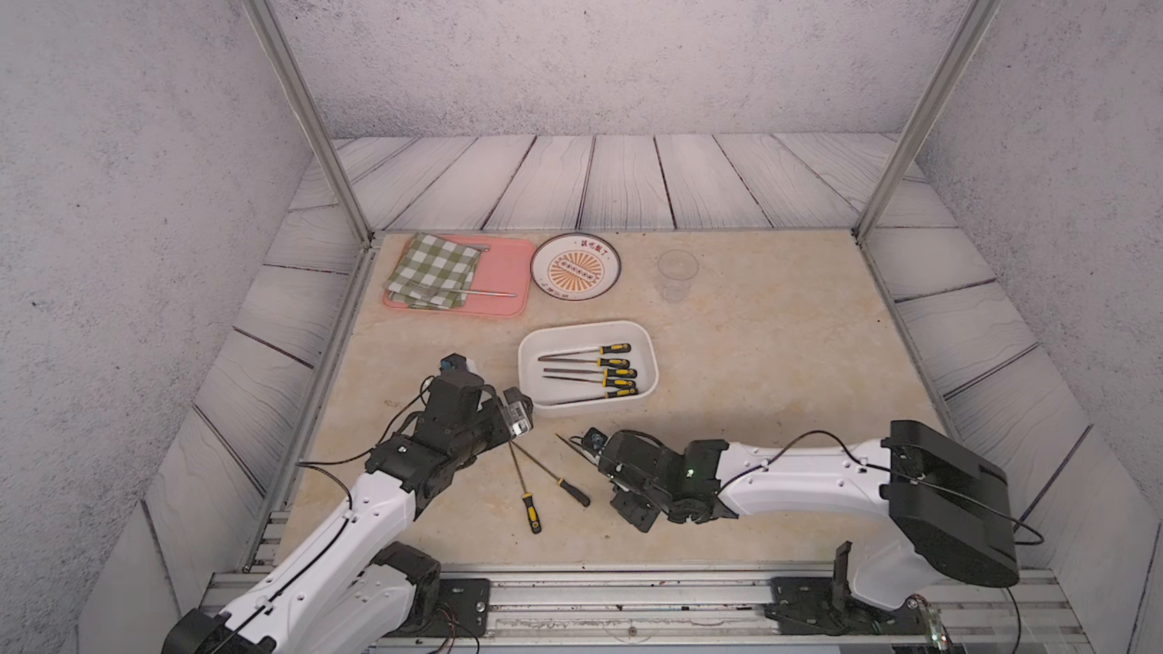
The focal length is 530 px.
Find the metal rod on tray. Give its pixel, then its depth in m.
(469, 291), 1.120 m
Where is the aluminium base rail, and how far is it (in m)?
(541, 607), 0.759 m
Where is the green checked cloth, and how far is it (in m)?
(433, 271), 1.147 m
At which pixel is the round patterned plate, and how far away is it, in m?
(571, 266), 1.167 m
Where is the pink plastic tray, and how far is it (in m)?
(504, 277), 1.142 m
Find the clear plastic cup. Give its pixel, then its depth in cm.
(677, 269), 110.7 cm
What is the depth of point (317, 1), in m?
0.876
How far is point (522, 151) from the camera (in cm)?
110.9
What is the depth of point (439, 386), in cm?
63.6
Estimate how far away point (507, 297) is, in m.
1.106
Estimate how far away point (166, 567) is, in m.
0.689
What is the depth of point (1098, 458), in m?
0.701
